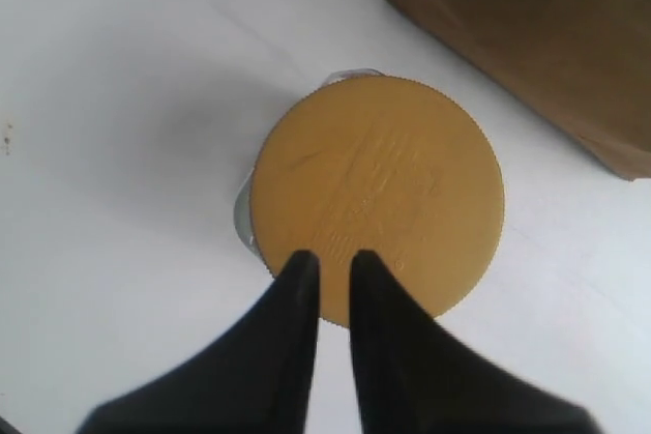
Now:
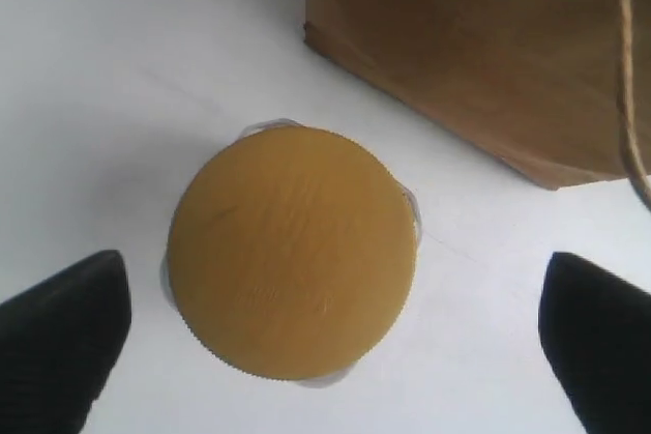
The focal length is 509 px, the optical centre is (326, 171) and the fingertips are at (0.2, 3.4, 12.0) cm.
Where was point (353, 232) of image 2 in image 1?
[439, 190]
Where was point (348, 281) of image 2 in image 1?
[428, 240]
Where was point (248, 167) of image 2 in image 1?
[337, 113]
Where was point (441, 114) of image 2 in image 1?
[524, 84]
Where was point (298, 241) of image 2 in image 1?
[381, 193]
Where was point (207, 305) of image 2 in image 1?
[285, 245]
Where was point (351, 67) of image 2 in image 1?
[431, 28]
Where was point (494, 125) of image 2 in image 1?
[582, 103]
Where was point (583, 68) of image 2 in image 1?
out of view
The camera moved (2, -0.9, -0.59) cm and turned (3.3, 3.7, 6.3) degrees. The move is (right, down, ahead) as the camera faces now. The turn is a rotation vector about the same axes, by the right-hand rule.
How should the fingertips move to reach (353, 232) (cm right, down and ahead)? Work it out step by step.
Same point in image 1: (439, 190)
Lens distortion: small
With the camera's turn undone = (439, 190) rotated by (-3.3, -3.7, -6.3) degrees = (408, 208)
Shift in x = 408 - 353 = 55 px
Pixels from centre = 408 - 326 = 82 px
Depth = (focal length · move right - pixels from centre · move ahead) / shift = (509 · 2 - 82 · (-0.59)) / 55 = (1018 - (-48.38)) / 55 = 1066.38 / 55 = 19.4 cm
Right of the camera = (x - centre x) · depth / focal length = (353 - 326) · 19.4 / 509 = 1.0 cm
Down from the camera = (y - centre y) · depth / focal length = (232 - 171) · 19.4 / 509 = 2.3 cm
Offset = (right, down, depth) - fingertips = (1.0, 2.3, 19.4) - (0.2, 3.4, 12.0) = (0.8, -1.1, 7.4) cm
Between the fingers? no
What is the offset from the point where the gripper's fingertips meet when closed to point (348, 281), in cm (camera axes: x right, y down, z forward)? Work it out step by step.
Same point in image 1: (428, 240)
Lens distortion: small
With the camera's turn undone = (428, 240) rotated by (-3.3, -3.7, -6.3) degrees = (404, 259)
Shift in x = 404 - 348 = 56 px
Pixels from centre = 404 - 326 = 78 px
Depth = (focal length · move right - pixels from centre · move ahead) / shift = (509 · 2 - 78 · (-0.59)) / 56 = (1018 - (-46.02)) / 56 = 1064.02 / 56 = 19.0 cm
Right of the camera = (x - centre x) · depth / focal length = (348 - 326) · 19.0 / 509 = 0.8 cm
Down from the camera = (y - centre y) · depth / focal length = (281 - 171) · 19.0 / 509 = 4.1 cm
Offset = (right, down, depth) - fingertips = (0.8, 4.1, 19.0) - (0.2, 3.4, 12.0) = (0.6, 0.7, 7.0) cm
Between the fingers? no
